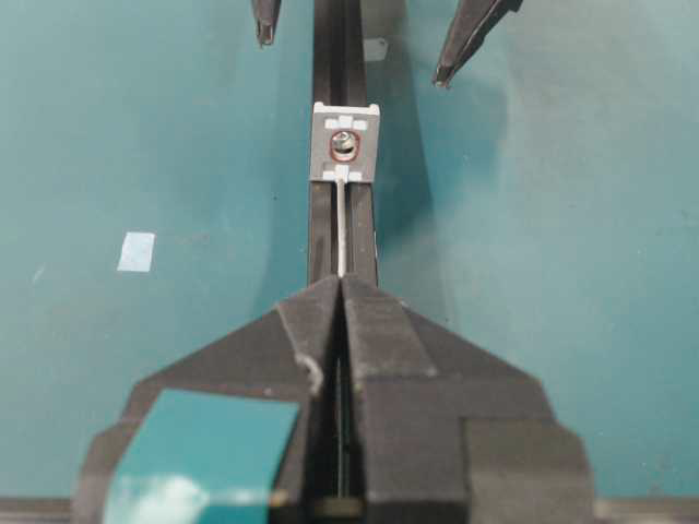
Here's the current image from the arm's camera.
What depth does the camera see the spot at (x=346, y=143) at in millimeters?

around 210 millimetres

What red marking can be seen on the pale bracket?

A red outline runs around the hole in its middle.

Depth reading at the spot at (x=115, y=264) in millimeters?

around 243 millimetres

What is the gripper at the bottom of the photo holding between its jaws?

A thin, pale cable or rod

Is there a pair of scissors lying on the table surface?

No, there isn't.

